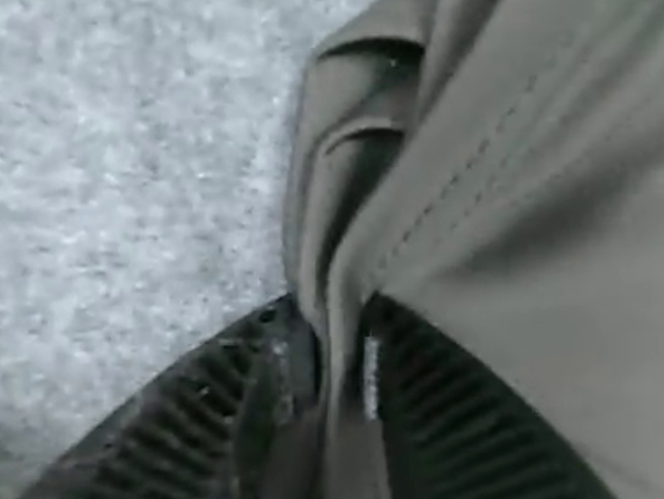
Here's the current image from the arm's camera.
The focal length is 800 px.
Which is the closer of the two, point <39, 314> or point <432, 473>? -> point <432, 473>
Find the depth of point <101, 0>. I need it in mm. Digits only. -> 100
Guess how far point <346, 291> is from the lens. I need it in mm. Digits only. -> 116
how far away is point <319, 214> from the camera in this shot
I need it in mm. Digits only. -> 112
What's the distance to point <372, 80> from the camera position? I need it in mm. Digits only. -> 106
